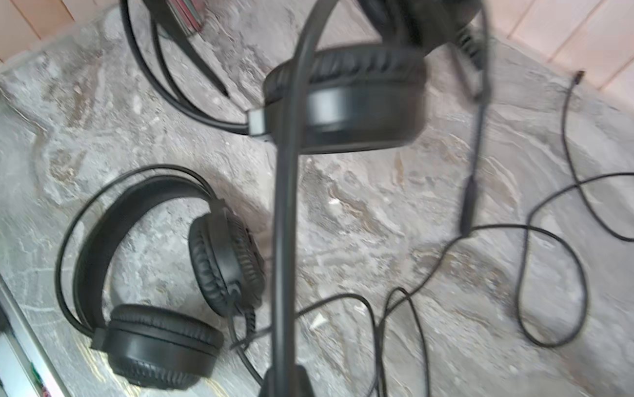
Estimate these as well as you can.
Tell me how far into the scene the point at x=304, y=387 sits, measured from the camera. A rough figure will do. 3 inches.
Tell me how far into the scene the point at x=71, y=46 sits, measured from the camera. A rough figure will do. 19 inches.
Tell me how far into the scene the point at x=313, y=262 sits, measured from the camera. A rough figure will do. 15 inches.
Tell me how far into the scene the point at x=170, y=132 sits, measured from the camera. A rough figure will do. 17 inches.
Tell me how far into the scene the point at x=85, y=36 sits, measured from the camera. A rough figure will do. 19 inches.
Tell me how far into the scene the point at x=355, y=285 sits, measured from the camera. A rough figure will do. 14 inches.
